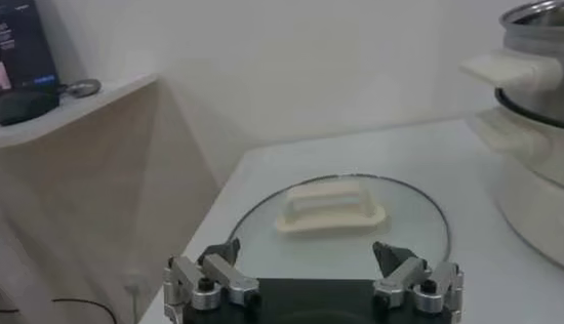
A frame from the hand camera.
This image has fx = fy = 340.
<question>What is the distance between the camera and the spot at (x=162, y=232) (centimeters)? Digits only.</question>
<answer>97.1</answer>
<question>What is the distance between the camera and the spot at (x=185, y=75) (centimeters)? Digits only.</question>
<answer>74.4</answer>
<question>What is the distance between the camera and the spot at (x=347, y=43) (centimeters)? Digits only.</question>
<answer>64.6</answer>
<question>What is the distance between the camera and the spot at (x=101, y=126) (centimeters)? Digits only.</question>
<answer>85.0</answer>
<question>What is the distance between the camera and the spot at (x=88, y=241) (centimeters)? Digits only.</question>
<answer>105.1</answer>
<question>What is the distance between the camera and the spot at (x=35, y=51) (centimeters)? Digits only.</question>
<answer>73.2</answer>
